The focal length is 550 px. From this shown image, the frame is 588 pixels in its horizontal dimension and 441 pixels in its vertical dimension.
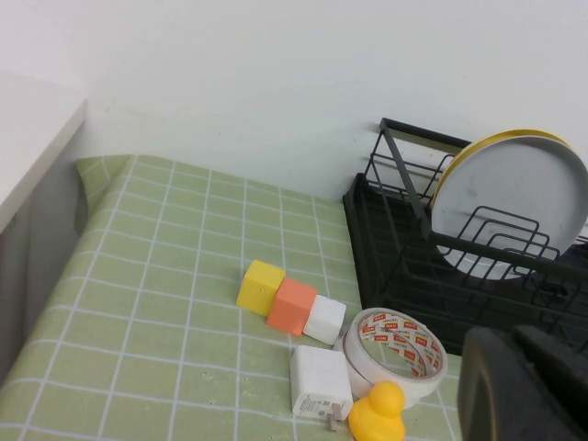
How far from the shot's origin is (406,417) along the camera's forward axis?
1.630 feet

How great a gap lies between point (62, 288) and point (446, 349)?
390 mm

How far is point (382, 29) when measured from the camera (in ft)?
2.322

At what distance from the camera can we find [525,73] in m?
0.750

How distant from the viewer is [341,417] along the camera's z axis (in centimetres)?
46.1

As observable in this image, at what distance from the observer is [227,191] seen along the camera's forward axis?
0.775 m

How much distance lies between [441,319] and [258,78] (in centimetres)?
38.6

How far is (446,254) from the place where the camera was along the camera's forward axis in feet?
2.290

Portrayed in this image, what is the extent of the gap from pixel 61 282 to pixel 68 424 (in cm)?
17.2

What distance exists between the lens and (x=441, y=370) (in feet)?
1.674

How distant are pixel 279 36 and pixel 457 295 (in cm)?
38.9

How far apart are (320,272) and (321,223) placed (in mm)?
120

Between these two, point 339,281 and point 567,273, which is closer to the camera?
point 567,273

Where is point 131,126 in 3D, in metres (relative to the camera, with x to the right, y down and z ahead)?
(-0.218, -0.139, 0.764)

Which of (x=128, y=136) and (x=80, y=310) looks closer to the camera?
(x=80, y=310)

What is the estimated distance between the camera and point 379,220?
780mm

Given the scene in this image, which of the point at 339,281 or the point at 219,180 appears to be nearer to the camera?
the point at 339,281

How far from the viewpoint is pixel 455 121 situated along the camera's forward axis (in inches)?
30.87

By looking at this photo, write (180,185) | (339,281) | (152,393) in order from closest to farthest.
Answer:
(152,393), (339,281), (180,185)

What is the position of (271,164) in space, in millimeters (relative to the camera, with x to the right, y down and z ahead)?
(-28, -92, 808)

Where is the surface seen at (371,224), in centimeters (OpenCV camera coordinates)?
(11.1, -0.4, 76.2)

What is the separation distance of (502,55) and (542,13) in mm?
67

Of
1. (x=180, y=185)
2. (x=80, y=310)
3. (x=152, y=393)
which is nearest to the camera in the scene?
(x=152, y=393)
